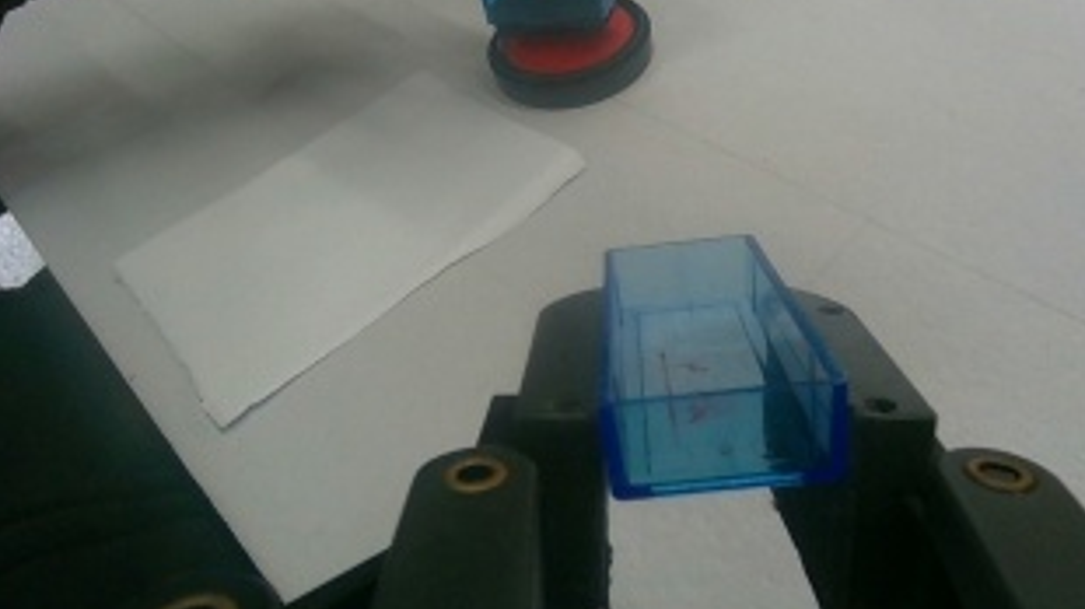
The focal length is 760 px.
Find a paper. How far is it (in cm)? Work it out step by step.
Pixel: (260, 285)
Edge pixels: (172, 343), (500, 115)
Size in pixels = √((500 − 172)² + (343 − 115)²) = 399 px
Physical size ≈ 14.7 cm
Depth = focal length × physical size ÷ size in pixels = 760 × 14.7 ÷ 399 = 28.0 cm
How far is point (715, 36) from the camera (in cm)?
32.1
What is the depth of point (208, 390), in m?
0.245
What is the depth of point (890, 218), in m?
0.245
